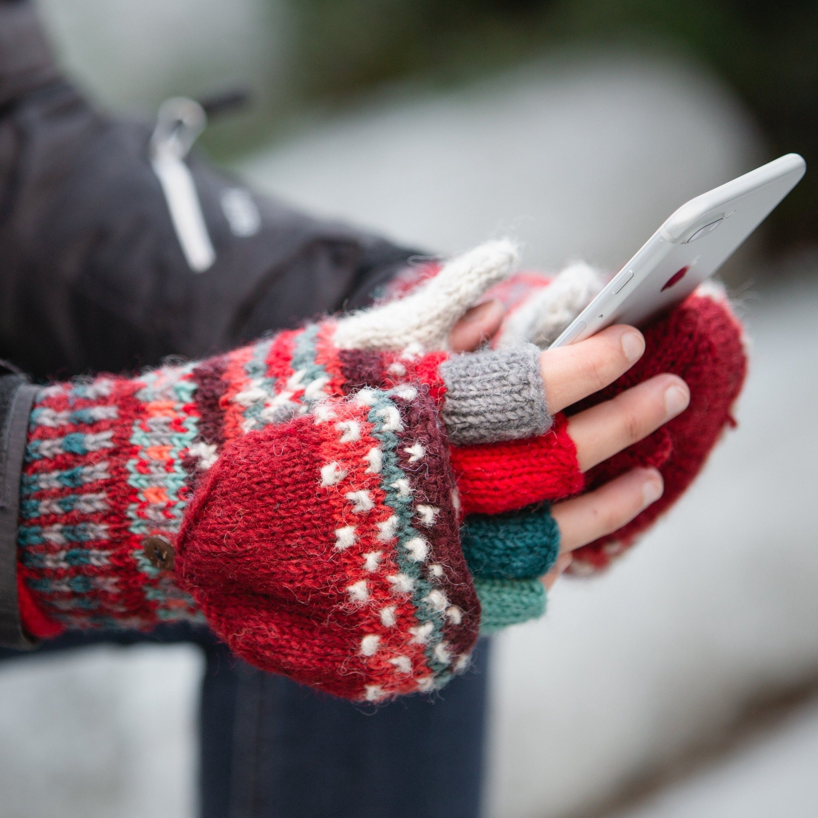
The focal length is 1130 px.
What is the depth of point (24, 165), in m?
0.570
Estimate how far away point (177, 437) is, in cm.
43.5
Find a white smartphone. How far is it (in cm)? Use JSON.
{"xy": [685, 249], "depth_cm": 40.3}
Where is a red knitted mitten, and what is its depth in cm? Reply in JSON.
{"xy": [186, 444], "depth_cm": 43.4}
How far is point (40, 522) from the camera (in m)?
0.446
